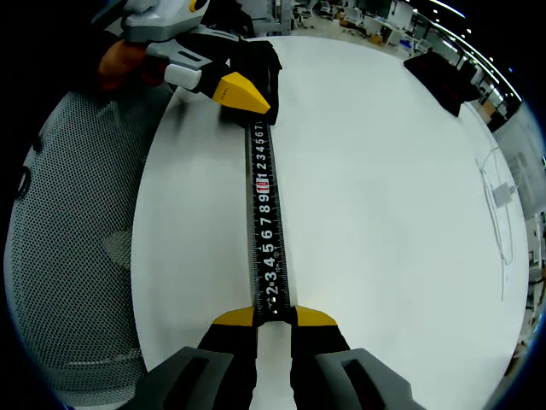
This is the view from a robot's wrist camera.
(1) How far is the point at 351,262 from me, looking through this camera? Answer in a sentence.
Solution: That's 136 millimetres.
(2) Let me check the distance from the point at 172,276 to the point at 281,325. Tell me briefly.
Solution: About 100 millimetres apart.
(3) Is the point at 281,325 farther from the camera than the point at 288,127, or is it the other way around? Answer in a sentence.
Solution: The point at 288,127 is further away.
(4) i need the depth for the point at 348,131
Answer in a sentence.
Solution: Its depth is about 177 millimetres.
